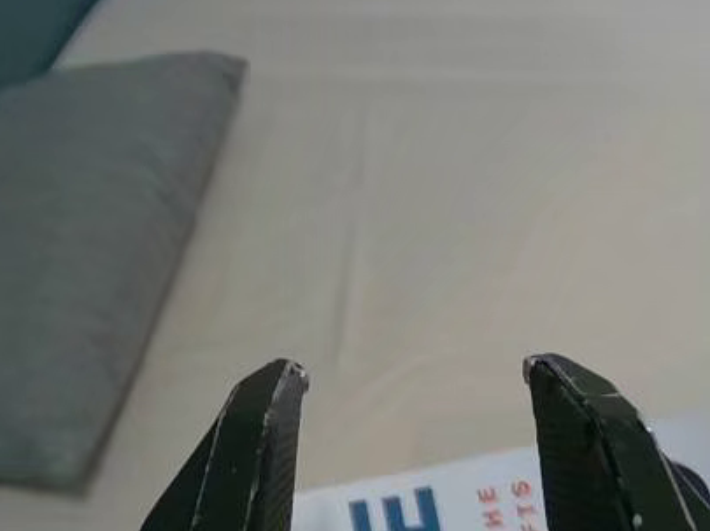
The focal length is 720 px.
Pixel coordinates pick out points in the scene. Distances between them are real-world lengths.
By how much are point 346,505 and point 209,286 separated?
0.25 metres

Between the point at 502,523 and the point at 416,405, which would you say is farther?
the point at 416,405

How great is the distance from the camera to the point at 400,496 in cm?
33.3

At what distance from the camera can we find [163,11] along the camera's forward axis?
2.712 feet

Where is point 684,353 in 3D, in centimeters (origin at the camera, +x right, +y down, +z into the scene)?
(18.7, 5.0, 40.4)

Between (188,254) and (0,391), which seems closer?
(0,391)

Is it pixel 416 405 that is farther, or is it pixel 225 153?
pixel 225 153

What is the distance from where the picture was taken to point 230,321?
0.51m

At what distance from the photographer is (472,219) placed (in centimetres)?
51.8

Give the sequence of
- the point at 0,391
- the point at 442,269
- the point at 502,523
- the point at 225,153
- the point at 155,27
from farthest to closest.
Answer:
the point at 155,27, the point at 225,153, the point at 442,269, the point at 0,391, the point at 502,523

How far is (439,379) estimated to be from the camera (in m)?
0.43

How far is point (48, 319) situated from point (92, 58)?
0.47m

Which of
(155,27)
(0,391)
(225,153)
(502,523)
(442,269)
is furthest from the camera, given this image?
(155,27)

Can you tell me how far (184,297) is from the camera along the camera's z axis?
540 millimetres

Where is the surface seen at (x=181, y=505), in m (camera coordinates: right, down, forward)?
(-0.018, 0.025, 0.075)

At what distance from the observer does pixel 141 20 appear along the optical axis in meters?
0.83

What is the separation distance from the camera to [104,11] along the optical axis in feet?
2.81

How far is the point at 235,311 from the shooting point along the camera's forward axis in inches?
20.35

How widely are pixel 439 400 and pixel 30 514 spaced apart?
267 millimetres

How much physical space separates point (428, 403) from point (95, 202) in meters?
0.26

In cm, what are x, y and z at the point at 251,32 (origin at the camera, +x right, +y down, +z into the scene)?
(-10.8, -24.2, 77.1)

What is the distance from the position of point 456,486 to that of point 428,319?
154 mm

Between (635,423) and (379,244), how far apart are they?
44.4 cm
